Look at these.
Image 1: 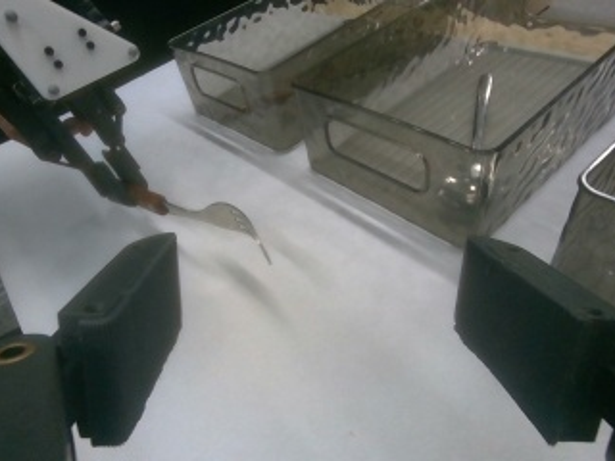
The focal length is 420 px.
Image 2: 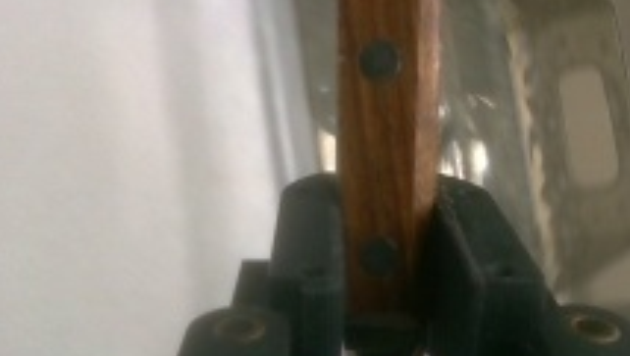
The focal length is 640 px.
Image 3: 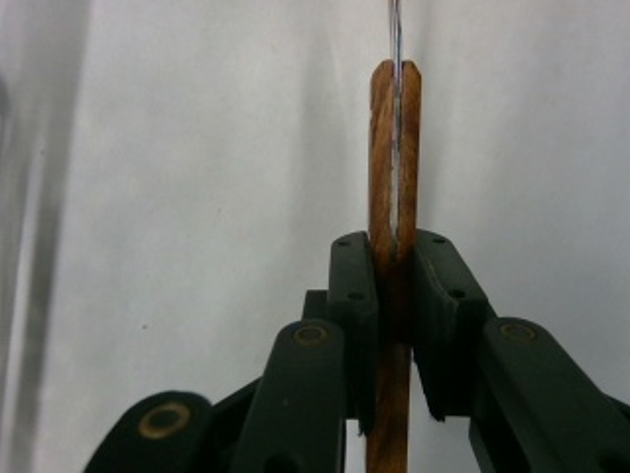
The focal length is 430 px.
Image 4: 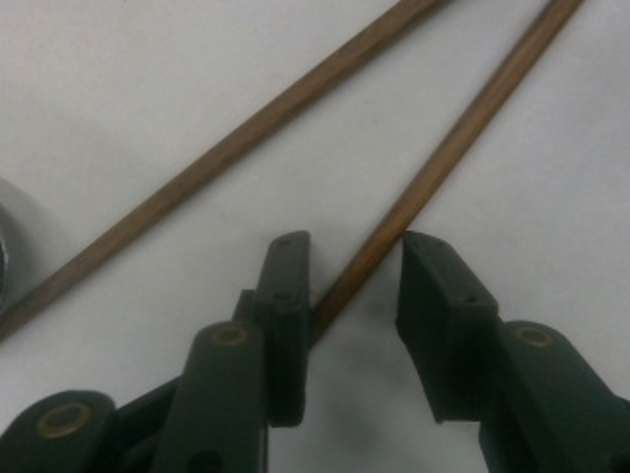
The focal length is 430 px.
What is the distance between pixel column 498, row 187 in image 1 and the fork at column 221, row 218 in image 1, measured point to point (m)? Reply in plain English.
It comes to 0.182 meters.
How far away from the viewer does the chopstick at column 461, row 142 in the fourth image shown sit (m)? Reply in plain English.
It's about 0.104 meters away.
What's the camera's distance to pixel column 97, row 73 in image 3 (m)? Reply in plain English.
Close to 0.133 meters.
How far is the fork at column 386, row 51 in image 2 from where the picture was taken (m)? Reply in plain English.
Around 0.082 meters.
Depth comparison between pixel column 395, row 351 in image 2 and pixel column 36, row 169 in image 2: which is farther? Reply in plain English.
Looks like pixel column 36, row 169 in image 2.
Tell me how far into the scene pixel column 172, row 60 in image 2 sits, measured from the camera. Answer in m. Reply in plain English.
0.197 meters.
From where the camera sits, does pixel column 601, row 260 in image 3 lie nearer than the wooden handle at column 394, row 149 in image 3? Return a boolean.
False
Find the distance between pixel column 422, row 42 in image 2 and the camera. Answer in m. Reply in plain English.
Somewhere near 0.082 meters.
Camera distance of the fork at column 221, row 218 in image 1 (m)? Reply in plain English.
It's roughly 0.305 meters from the lens.
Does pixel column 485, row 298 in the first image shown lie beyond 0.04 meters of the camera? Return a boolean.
True
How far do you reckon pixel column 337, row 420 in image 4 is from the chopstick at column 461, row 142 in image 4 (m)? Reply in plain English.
~0.078 meters
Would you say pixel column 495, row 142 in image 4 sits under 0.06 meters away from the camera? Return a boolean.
False
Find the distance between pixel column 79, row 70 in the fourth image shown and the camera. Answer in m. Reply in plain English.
Roughly 0.107 meters from the viewpoint.
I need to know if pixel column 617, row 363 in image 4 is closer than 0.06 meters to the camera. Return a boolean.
False
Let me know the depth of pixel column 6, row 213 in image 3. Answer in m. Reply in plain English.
0.140 meters or so.
